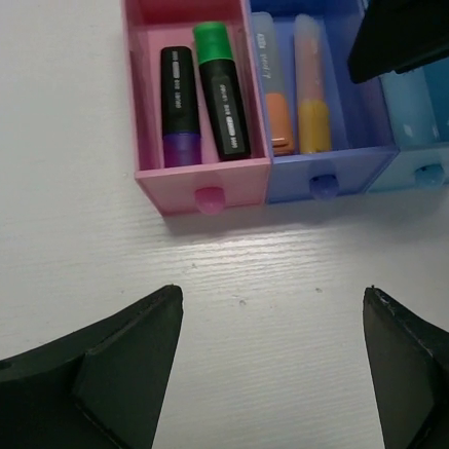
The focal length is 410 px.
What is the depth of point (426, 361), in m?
0.082
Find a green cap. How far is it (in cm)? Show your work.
Position in the image: (212, 38)
Edges: (195, 44), (228, 39)
Span in the image = sqrt((228 - 195)**2 + (44 - 39)**2) = 33 px
Actual span ~ 2.4 cm
Depth = focal length * actual span / span in the image = 410 * 2.4 / 33 = 29.8 cm
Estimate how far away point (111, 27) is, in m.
0.310
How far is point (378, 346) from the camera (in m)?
0.124
